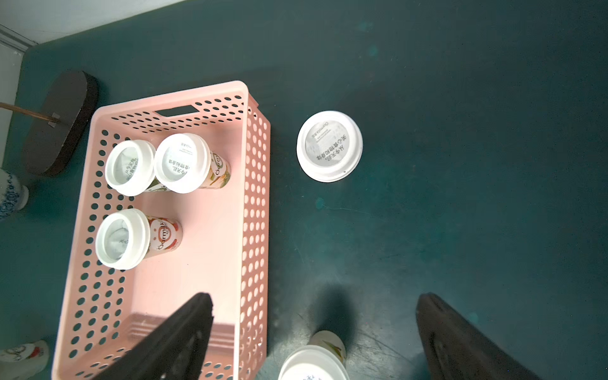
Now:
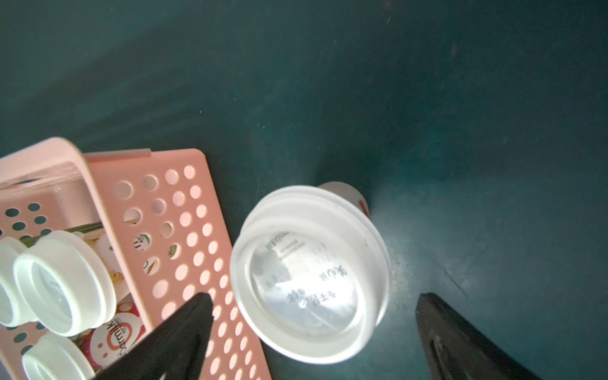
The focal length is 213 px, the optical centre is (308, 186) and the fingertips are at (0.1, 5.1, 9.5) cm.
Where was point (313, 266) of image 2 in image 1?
[332, 140]
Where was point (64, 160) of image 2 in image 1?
[237, 90]
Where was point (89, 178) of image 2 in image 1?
[246, 96]
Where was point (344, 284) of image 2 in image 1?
[343, 144]
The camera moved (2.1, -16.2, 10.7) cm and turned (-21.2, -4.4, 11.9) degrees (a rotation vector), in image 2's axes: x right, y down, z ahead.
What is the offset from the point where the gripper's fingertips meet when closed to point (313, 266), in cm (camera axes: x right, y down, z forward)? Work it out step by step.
In image 1: (332, 140)
Lens distortion: small
With the camera's turn undone = (332, 140) rotated by (21.2, 4.4, -11.9) degrees = (333, 38)
Shift in y = 38 - 266 = -228 px
Pixels from centre = 38 - 186 = -148 px
Depth = (focal length × move down - pixels from centre × move ahead) / shift = (213 × (-16.2) - (-148) × 10.7) / (-228) = (-3450.6 - (-1583.6)) / (-228) = -1867 / (-228) = 8.2 cm
Right of the camera ≈ 0.2 cm
Down from the camera ≈ 2.9 cm
Offset = (right, down, depth) - fingertips = (0.2, 2.9, 8.2) - (0.1, 5.1, 9.5) = (0.1, -2.2, -1.3) cm
Is that point where the fingertips would close? no
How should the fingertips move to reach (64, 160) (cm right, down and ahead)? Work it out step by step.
In image 1: (237, 90)
Lens distortion: small, but non-square pixels can throw off triangulation
Depth by eye ≈ 10.0 cm
Right of the camera = (x - centre x) × depth / focal length = (64 - 308) × 10.0 / 213 = -11.5 cm
Down from the camera = (y - centre y) × depth / focal length = (160 - 186) × 10.0 / 213 = -1.2 cm
Offset = (right, down, depth) - fingertips = (-11.5, -1.2, 10.0) - (0.1, 5.1, 9.5) = (-11.6, -6.3, 0.5) cm
Is that point where the fingertips would close? no
